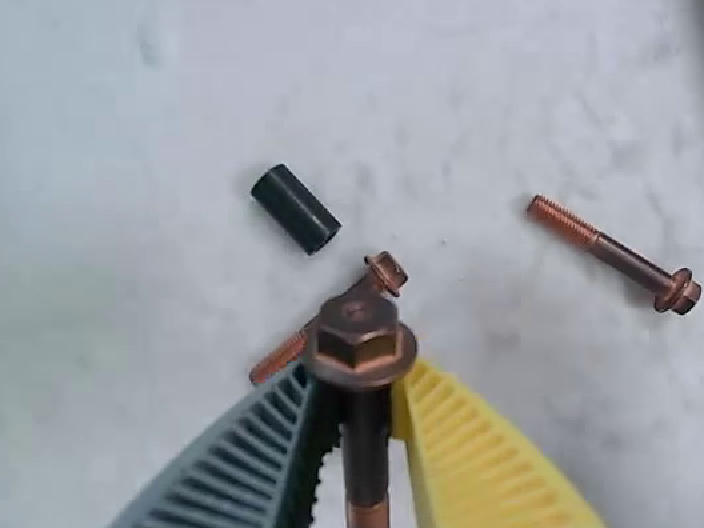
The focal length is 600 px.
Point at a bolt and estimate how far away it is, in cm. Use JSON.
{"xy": [676, 291], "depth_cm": 23.5}
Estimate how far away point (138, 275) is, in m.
0.252
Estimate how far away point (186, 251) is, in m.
0.252
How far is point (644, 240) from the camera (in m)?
0.251
